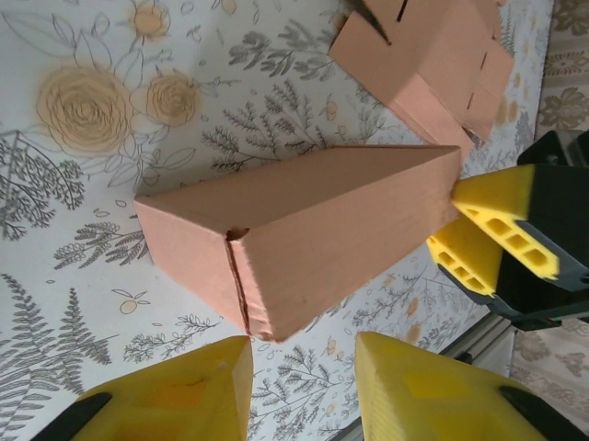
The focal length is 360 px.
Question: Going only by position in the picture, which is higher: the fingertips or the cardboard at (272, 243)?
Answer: The cardboard at (272, 243)

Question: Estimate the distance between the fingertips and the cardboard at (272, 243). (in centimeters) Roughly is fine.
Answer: Roughly 4 centimeters

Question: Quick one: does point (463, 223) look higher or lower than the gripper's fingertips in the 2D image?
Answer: Higher

